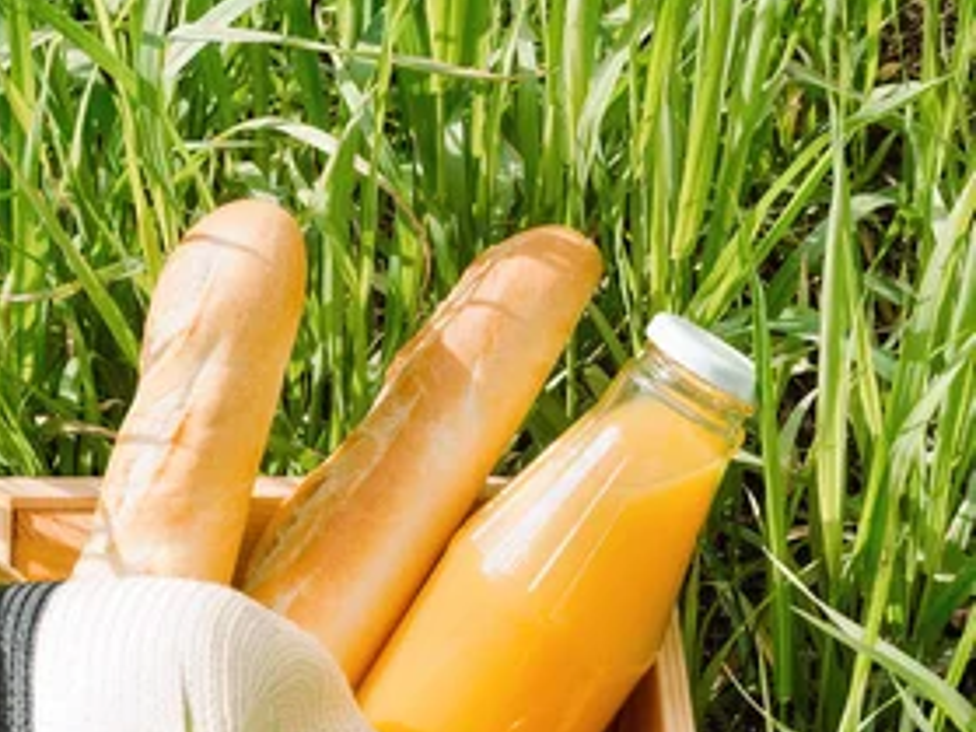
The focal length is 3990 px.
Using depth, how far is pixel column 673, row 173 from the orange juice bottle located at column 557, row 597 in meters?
0.22
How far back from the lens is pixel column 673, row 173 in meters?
1.66
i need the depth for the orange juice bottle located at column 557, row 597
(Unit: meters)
1.54
